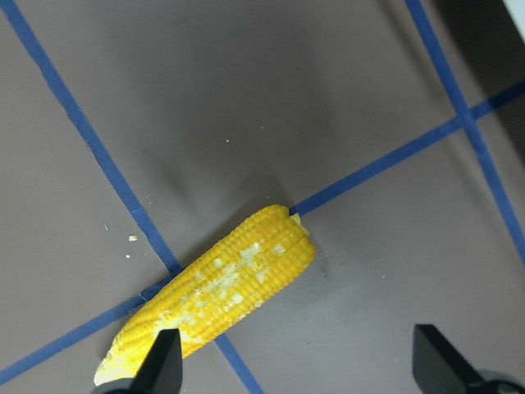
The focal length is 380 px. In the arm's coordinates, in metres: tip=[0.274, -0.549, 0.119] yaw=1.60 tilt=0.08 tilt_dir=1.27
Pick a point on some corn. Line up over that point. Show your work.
Corn: at (267, 252)
Spot straight below the gripper: (276, 272)
Error right in the image ≈ -0.006 m
Error up in the image ≈ 0.013 m
Image right, in the arm's axes = (cos(yaw), sin(yaw)) = (cos(1.60), sin(1.60)) = (-0.029, 1.000)
Image up, in the arm's axes = (-sin(yaw), cos(yaw)) = (-1.000, -0.029)
Move = error right × image right + error up × image up = -0.006 × (-0.029, 1.000) + 0.013 × (-1.000, -0.029) = (-0.013, -0.006) m
Target = tip + move = (0.274, -0.549) + (-0.013, -0.006) = (0.261, -0.555) m
Distance to move = √((-0.013)² + (-0.006)²) = 0.014 m
Lined up to begin with (within 0.02 m)? 0.014 < 0.02, so yes
